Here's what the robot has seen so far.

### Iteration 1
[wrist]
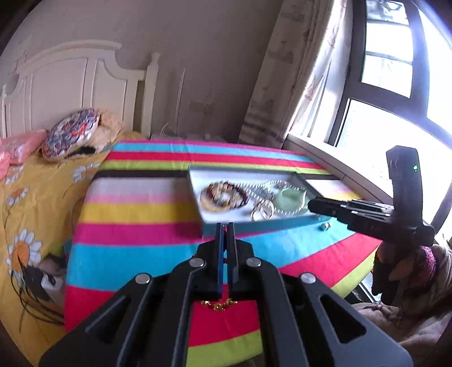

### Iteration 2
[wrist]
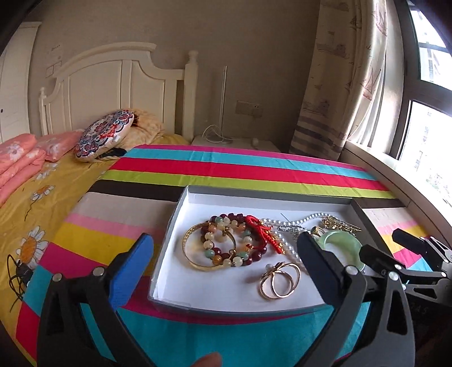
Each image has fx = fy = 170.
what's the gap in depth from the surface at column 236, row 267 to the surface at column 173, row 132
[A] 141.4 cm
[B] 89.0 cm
[B] 89.0 cm
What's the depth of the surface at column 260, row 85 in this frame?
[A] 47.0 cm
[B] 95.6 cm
[B] 95.6 cm
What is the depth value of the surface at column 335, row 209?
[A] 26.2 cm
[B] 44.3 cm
[A] 26.2 cm
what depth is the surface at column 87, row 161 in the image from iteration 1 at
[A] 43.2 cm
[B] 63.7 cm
[B] 63.7 cm
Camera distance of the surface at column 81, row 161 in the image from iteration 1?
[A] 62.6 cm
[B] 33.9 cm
[A] 62.6 cm
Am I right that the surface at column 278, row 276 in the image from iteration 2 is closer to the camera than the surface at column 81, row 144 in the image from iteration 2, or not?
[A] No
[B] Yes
[B] Yes
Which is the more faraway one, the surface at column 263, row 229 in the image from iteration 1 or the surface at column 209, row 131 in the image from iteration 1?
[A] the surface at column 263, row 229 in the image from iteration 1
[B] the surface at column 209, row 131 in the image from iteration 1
[B] the surface at column 209, row 131 in the image from iteration 1
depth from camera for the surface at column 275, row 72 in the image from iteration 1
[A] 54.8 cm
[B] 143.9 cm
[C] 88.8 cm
[C] 88.8 cm
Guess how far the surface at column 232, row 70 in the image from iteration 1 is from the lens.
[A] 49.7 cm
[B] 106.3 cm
[B] 106.3 cm
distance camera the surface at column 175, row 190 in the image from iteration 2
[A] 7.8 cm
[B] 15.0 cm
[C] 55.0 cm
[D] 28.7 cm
[D] 28.7 cm
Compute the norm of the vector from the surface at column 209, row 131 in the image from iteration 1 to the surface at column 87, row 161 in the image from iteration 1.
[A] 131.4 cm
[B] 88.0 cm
[B] 88.0 cm
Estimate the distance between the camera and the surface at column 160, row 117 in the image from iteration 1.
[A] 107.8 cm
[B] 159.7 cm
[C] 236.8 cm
[A] 107.8 cm
